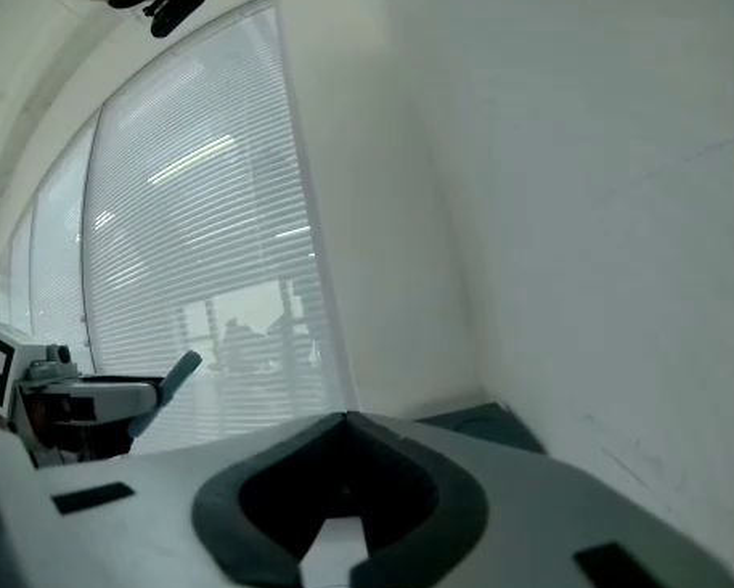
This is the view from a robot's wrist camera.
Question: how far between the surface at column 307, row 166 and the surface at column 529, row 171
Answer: about 47.0cm

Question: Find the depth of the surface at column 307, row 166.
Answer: about 52.0cm

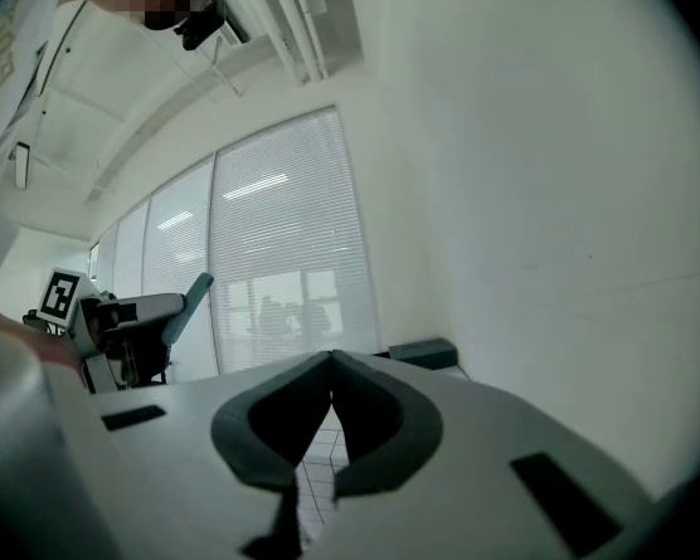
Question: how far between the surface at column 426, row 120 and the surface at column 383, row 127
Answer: about 60.1cm

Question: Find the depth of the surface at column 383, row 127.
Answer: about 94.3cm

